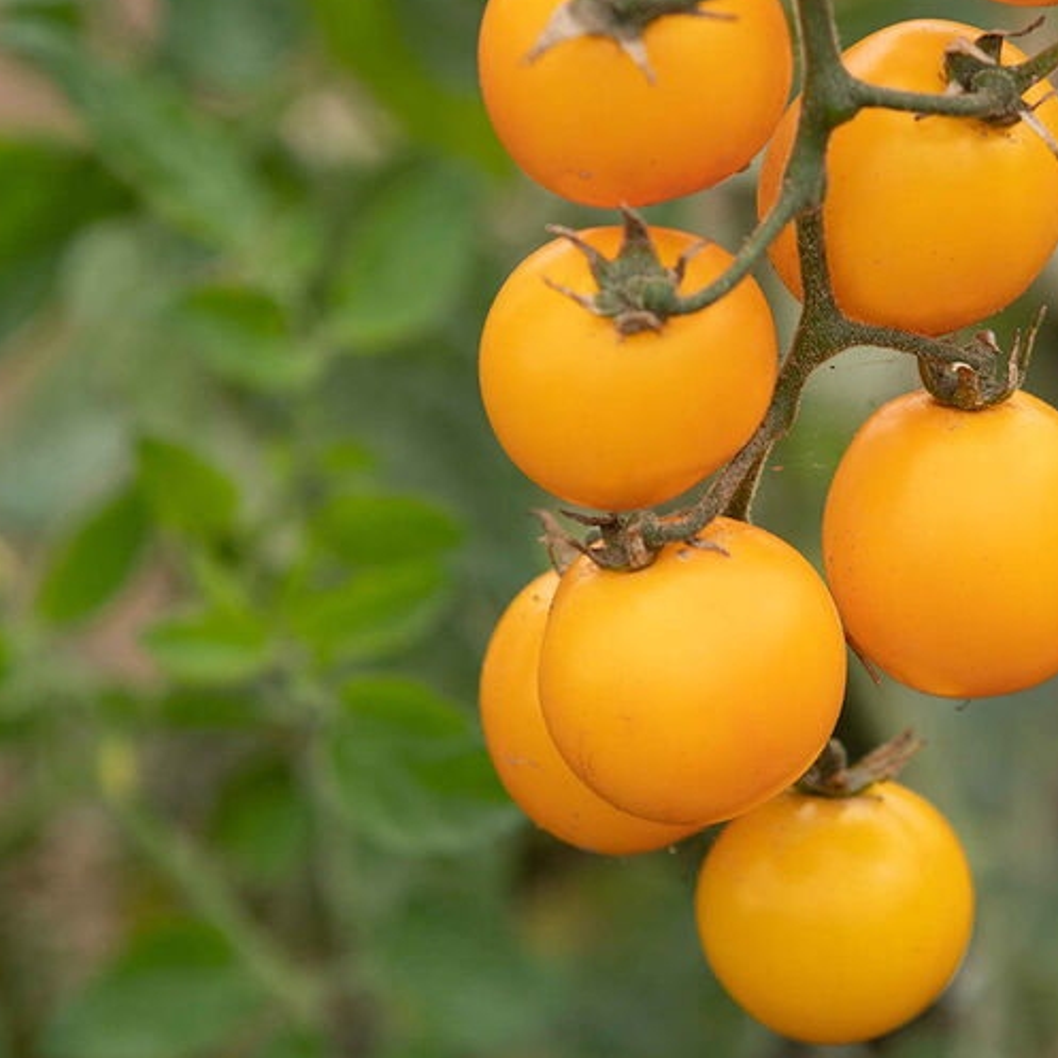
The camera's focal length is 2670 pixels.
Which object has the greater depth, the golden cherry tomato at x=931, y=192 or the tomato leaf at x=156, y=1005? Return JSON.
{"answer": "tomato leaf"}
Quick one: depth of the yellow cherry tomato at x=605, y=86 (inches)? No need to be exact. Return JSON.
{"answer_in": 9}
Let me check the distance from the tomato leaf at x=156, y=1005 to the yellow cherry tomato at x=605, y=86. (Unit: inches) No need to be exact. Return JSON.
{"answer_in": 7}
